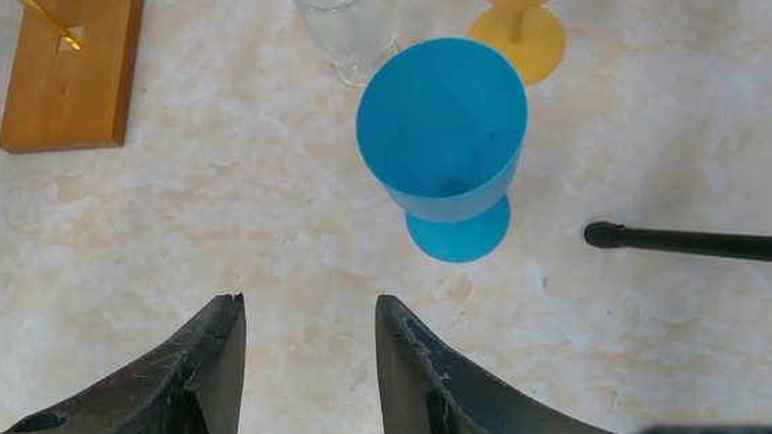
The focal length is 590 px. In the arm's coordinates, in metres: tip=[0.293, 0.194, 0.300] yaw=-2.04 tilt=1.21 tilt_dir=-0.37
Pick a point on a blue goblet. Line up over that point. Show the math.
Blue goblet: at (443, 109)
Where the gripper would land: (411, 384)
Error right in the image ≈ 0.036 m
Error up in the image ≈ 0.142 m
Image right, in the arm's axes = (cos(yaw), sin(yaw)) = (cos(-2.04), sin(-2.04)) = (-0.452, -0.892)
Image up, in the arm's axes = (-sin(yaw), cos(yaw)) = (0.892, -0.452)
Move = error right * image right + error up * image up = 0.036 * (-0.452, -0.892) + 0.142 * (0.892, -0.452) = (0.110, -0.096) m
Target = tip + move = (0.293, 0.194) + (0.110, -0.096) = (0.403, 0.098) m
Length of the move = sqrt(0.110^2 + (-0.096)^2) = 0.146 m
Lined up already (within 0.02 m)? 0.146 >= 0.02, so no
